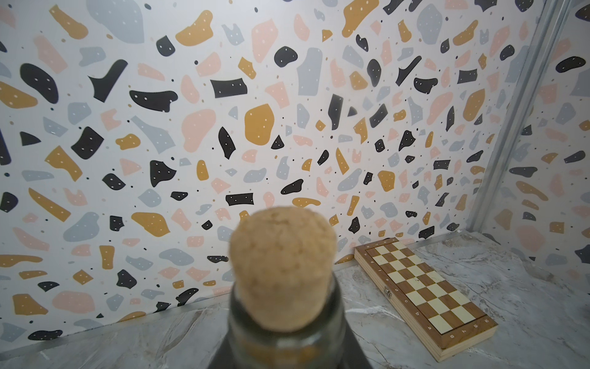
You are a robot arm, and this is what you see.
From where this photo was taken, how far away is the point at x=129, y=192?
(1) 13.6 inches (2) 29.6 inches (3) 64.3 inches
(1)
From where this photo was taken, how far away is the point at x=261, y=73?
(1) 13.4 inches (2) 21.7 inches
(1)
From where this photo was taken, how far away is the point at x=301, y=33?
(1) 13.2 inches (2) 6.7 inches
(1)
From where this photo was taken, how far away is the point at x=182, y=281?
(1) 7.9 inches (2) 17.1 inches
(2)
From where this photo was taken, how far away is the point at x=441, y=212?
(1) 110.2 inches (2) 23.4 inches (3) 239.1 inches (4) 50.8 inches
(2)
